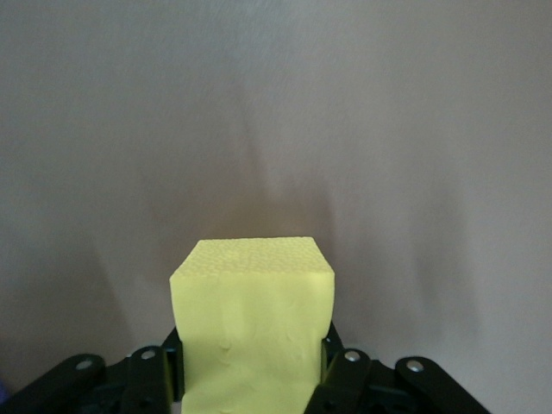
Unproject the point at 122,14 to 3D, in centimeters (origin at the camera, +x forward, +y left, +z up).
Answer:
(15.6, 7.4, 9.3)

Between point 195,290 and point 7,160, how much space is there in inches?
4.90

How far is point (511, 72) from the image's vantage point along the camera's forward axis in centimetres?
17.5

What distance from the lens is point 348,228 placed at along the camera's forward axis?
0.182m

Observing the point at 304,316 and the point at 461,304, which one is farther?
the point at 461,304

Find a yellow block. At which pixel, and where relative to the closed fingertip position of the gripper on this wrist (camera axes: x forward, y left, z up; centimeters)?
(252,328), offset (-3.8, 0.0, 1.8)

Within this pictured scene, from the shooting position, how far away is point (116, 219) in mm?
173

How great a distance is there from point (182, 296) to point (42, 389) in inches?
1.84

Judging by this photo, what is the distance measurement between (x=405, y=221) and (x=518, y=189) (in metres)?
0.067

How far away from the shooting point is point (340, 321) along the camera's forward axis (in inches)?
7.56

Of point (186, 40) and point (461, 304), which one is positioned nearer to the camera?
point (186, 40)

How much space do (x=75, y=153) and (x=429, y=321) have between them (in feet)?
0.704

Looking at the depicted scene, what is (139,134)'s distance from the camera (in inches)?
6.54

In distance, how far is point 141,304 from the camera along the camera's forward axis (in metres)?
0.182

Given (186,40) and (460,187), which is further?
(460,187)

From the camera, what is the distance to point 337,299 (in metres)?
0.189

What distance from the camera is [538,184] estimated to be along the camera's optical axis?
0.612 ft

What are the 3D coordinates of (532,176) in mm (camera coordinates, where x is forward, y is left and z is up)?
(185, -142, 19)
